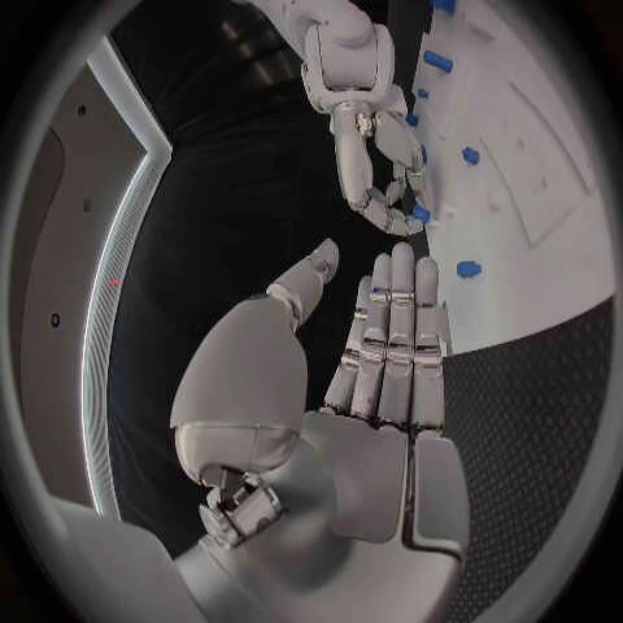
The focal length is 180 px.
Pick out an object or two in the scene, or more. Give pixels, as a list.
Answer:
- blue peg (422,214)

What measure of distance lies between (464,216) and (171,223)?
1286mm

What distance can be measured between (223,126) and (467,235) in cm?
168.2

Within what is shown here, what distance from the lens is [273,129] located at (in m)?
0.966

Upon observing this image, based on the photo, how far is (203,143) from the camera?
100.9 cm

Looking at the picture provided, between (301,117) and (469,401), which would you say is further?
(301,117)

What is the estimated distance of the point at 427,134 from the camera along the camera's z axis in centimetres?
22.8

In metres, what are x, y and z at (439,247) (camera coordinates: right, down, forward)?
(0.205, -0.084, 0.246)

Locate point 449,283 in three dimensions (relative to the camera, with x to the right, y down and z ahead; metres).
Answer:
(0.200, -0.033, 0.219)

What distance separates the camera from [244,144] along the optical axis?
0.952 m

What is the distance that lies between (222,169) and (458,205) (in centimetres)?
122.6

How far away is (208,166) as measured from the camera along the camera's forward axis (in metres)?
0.927

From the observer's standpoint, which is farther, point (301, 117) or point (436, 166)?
point (301, 117)

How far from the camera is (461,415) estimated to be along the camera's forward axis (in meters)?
0.175

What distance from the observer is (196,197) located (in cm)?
86.1

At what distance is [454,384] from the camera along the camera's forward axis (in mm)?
198

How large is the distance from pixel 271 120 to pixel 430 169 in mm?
1288
